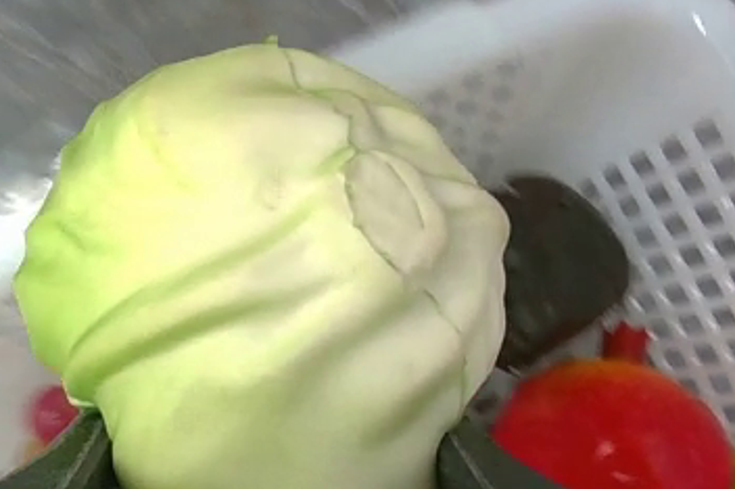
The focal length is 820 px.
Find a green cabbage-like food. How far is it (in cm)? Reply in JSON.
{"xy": [259, 276], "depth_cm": 9.9}
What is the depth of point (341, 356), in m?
0.101
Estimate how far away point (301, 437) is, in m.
0.101
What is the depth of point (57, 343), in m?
0.114
